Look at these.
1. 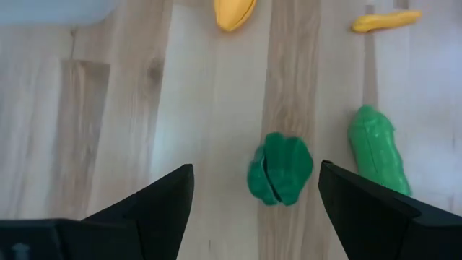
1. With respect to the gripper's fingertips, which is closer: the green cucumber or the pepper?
The pepper
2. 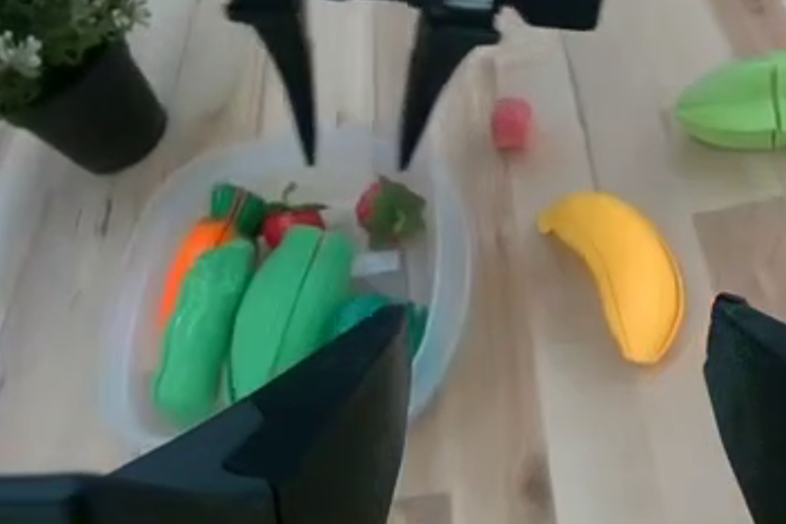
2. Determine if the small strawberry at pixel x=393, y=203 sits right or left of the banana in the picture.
Left
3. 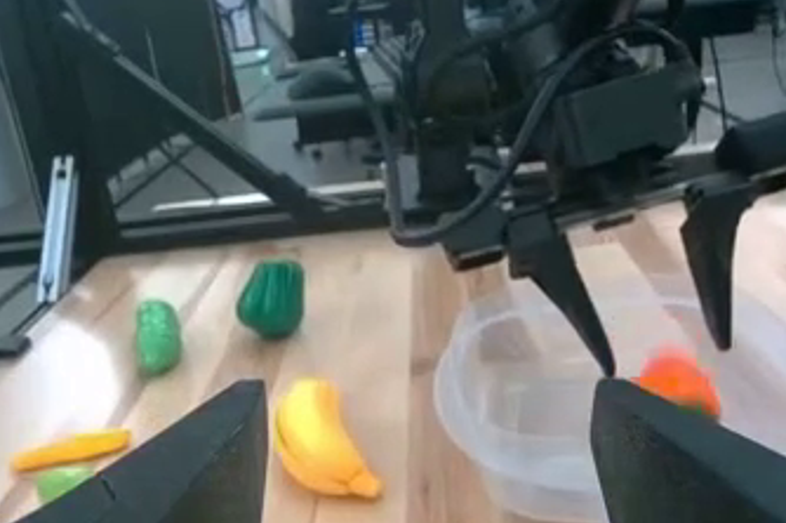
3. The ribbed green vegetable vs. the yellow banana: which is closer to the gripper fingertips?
The yellow banana
